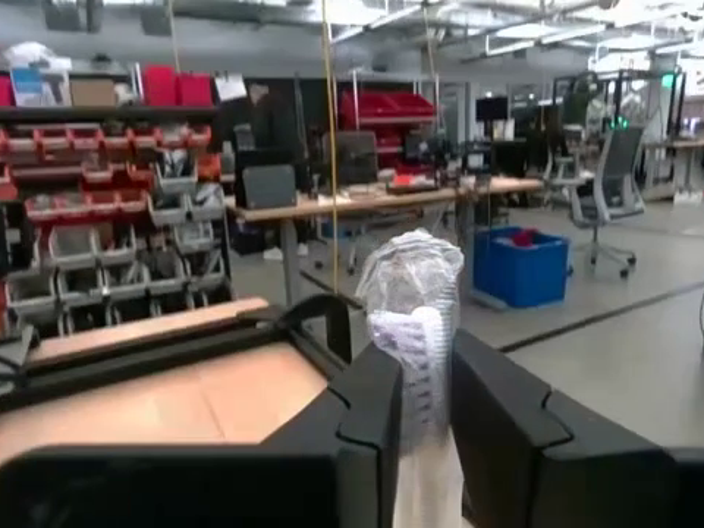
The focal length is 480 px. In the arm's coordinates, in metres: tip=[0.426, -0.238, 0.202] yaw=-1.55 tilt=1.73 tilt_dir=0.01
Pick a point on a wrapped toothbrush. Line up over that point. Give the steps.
Wrapped toothbrush: pixel (408, 343)
Going straight down, the gripper lands at: (422, 347)
Error right in the image ≈ -0.004 m
Error up in the image ≈ -0.014 m
Image right, in the arm's axes = (cos(yaw), sin(yaw)) = (cos(-1.55), sin(-1.55)) = (0.021, -1.000)
Image up, in the arm's axes = (-sin(yaw), cos(yaw)) = (1.000, 0.021)
Move = error right * image right + error up * image up = -0.004 * (0.021, -1.000) + (-0.014) * (1.000, 0.021) = (-0.014, 0.004) m
Goal = tip + move = (0.426, -0.238) + (-0.014, 0.004) = (0.412, -0.234) m
Length of the move = sqrt((-0.014)^2 + 0.004^2) = 0.015 m
Lined up already (within 0.02 m)? 0.015 < 0.02, so yes
